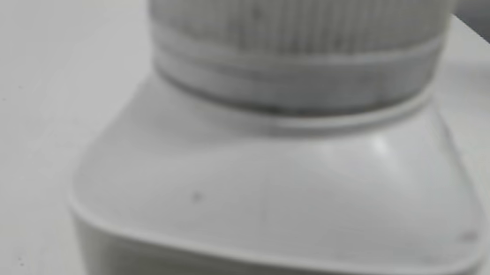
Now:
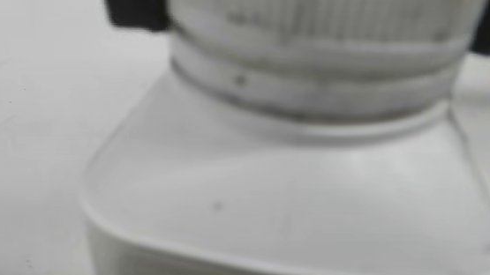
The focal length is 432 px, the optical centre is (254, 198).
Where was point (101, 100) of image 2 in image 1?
[96, 99]
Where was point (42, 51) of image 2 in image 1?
[37, 50]
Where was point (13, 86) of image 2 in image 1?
[7, 85]
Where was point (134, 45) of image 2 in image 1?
[129, 45]
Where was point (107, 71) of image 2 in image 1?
[101, 71]
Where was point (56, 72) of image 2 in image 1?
[51, 71]
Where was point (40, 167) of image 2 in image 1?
[33, 166]
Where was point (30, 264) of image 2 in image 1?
[22, 263]
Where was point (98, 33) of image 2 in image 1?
[93, 33]
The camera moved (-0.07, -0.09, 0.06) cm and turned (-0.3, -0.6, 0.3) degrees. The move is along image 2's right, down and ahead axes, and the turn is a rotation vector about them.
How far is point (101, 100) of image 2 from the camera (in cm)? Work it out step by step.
Same point in image 1: (96, 99)
Lens distortion: small
Without the rotation = (96, 99) rotated by (0.3, 0.6, -0.3) degrees = (100, 98)
Parallax in y = 98 − 100 = -2 px, too small to triangulate
Estimated depth ≈ 23.0 cm
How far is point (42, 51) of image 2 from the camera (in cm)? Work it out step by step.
Same point in image 1: (37, 50)
Lens distortion: small
Without the rotation = (37, 50) rotated by (0.3, 0.6, -0.3) degrees = (41, 49)
Parallax in y = 49 − 51 = -2 px, too small to triangulate
Estimated depth ≈ 26.0 cm
